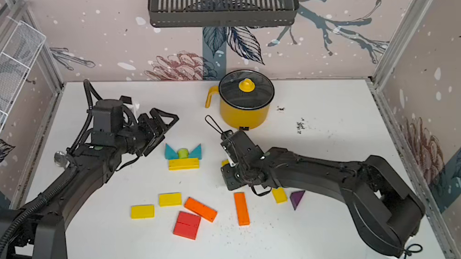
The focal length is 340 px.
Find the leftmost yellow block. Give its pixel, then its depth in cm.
(137, 211), 91.3 cm
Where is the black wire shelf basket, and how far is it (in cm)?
(199, 1), 107.5 cm
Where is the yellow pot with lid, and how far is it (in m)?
(245, 97), 1.063 m
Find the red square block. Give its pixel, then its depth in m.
(187, 225), 0.907 m
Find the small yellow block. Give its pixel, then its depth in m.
(174, 201), 0.924 m
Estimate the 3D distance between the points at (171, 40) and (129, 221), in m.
0.597
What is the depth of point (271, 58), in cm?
120.6
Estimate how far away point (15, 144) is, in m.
1.033
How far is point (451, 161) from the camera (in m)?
0.888
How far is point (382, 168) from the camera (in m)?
0.529
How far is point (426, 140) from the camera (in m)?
0.999
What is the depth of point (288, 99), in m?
1.198
